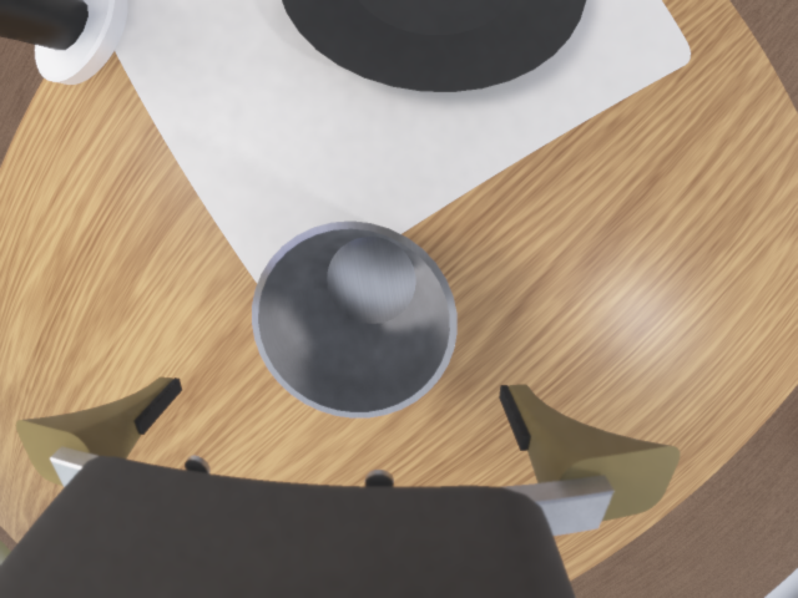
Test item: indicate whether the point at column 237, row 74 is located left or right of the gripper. left
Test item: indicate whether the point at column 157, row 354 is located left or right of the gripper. left
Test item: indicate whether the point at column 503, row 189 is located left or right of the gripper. right
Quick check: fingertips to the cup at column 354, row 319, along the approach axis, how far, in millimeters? 131
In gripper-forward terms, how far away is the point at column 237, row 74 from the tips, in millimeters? 144
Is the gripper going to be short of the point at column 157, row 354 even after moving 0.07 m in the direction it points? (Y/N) Y
